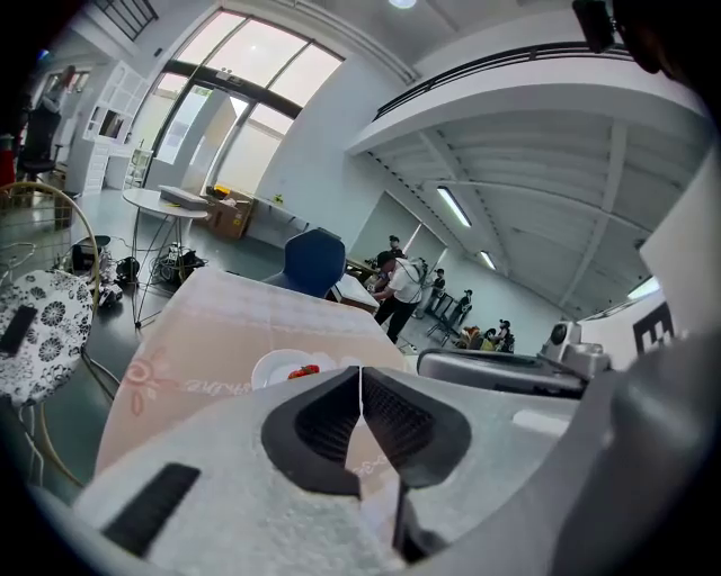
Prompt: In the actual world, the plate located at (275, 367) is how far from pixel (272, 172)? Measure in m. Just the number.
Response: 3.54

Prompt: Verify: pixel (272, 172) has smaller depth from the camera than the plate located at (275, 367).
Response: No.

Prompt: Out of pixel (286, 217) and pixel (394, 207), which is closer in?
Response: pixel (286, 217)

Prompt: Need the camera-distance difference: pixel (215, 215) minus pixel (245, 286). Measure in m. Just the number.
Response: 1.61

